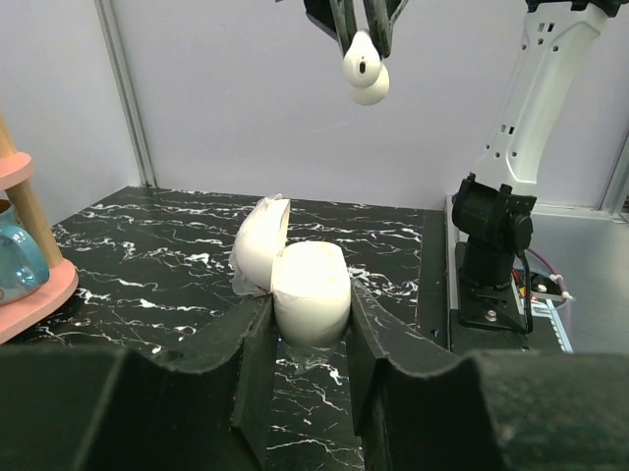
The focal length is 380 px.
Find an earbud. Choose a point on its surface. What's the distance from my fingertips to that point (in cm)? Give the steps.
Where the fingertips would meet: at (310, 288), depth ≈ 14.9 cm
Earbud: at (361, 61), depth ≈ 12.7 cm
Ahead = object depth - fingertip depth = 12.7 - 14.9 = -2.2 cm
Right of the fingertips ≈ 1.7 cm
Down from the fingertips ≈ -7.9 cm
Distance = √(ahead² + right² + down²) = √((-2.2)² + 1.7² + (-7.9)²) = 8.4 cm
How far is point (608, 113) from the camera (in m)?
0.66
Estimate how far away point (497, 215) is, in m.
0.44
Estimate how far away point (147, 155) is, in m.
0.95
